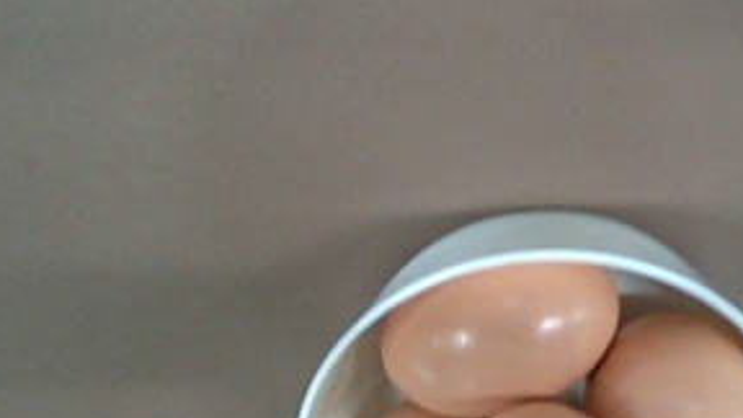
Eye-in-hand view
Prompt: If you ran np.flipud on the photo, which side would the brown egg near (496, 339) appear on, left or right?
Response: right

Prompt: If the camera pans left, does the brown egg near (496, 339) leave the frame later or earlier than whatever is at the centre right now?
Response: earlier

